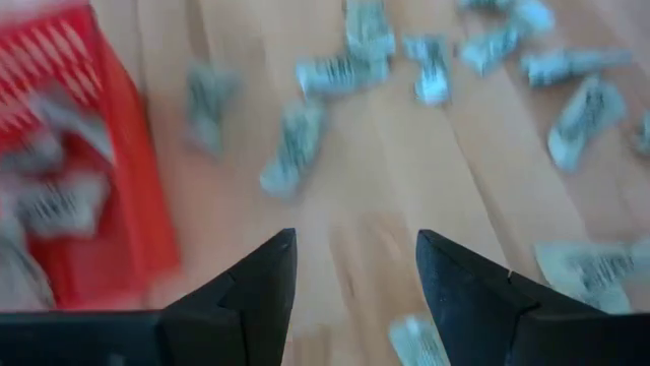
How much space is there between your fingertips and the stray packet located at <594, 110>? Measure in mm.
Roughly 167 millimetres.
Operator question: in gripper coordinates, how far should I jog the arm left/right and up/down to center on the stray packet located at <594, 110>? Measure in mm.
Right 138 millimetres, up 33 millimetres.
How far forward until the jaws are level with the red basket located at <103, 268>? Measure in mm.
Roughly 51 millimetres.
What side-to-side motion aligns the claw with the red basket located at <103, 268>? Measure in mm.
Left 130 millimetres.
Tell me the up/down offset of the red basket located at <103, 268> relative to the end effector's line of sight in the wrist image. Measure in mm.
Down 45 millimetres.
